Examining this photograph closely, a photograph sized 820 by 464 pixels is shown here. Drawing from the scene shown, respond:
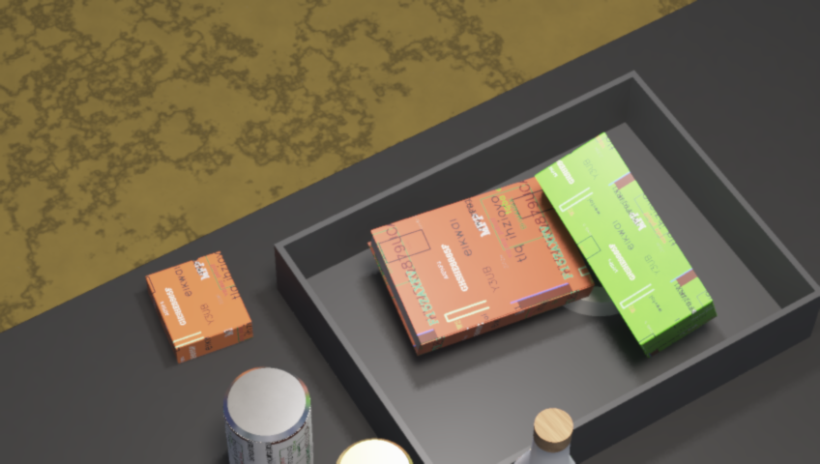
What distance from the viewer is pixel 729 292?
6.358 ft

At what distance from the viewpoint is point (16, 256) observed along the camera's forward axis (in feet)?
9.730

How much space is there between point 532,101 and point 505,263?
0.823 ft

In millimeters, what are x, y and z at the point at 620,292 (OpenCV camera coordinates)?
(187, 54, 1829)

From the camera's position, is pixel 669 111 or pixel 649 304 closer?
pixel 649 304

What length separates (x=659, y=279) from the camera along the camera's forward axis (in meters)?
1.824

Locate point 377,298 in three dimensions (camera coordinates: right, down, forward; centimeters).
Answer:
(-3.0, 6.2, 192.9)

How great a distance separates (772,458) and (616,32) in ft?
4.835

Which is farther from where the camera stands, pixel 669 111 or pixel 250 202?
pixel 250 202

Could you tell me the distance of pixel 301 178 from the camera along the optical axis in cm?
305.2

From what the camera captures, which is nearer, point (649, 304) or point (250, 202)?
point (649, 304)

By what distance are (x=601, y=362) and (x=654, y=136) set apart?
0.251m

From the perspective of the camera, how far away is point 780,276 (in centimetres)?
190.1

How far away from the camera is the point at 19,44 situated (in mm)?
3190

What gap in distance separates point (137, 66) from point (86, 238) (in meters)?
0.326

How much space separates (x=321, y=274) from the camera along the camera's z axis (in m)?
1.943

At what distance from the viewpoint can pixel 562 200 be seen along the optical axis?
1.858 meters
